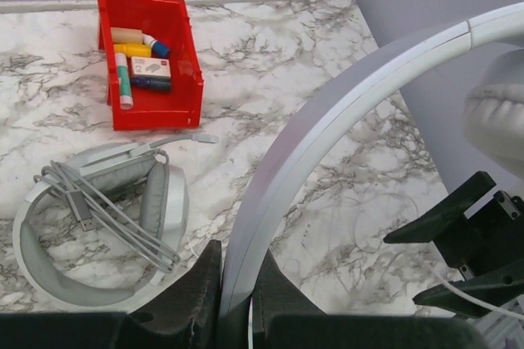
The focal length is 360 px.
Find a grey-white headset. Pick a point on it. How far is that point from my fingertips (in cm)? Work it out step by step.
Where the fingertips would meet: at (240, 248), depth: about 14.9 cm
Grey-white headset: at (104, 172), depth: about 39.5 cm
Forward = object depth - fingertip depth = 39.5 - 14.9 = 24.6 cm
Right of the fingertips: about -16.2 cm
Down from the fingertips: about -5.3 cm
Straight-line distance = sqrt(forward^2 + right^2 + down^2) = sqrt(24.6^2 + (-16.2)^2 + (-5.3)^2) = 29.9 cm
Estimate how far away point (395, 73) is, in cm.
8.3
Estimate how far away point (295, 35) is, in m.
0.707
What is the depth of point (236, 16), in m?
0.656
